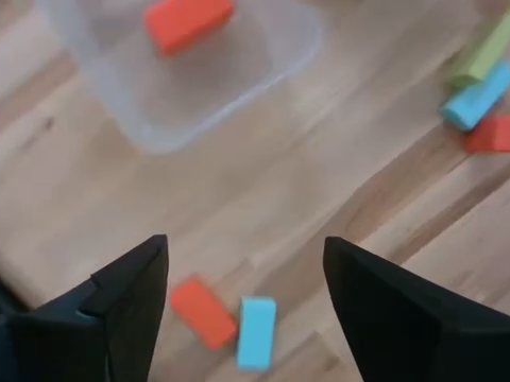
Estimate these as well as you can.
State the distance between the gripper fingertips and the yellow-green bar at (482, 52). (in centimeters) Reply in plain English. 29.8cm in a straight line.
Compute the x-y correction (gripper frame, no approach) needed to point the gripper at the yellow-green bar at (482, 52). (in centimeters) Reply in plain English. The sideways and vertical offset from the gripper's axis to the yellow-green bar at (482, 52) is 20.2cm right and 7.0cm up.
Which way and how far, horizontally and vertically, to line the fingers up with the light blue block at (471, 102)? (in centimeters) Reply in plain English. 20.5cm right and 2.9cm up to line up with the light blue block at (471, 102).
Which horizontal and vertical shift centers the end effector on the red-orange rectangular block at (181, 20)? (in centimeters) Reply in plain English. Move 4.2cm left and 8.9cm up.
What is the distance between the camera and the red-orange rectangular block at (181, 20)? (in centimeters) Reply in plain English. Roughly 24.4cm.
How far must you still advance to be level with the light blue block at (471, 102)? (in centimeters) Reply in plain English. Roughly 21.2cm.
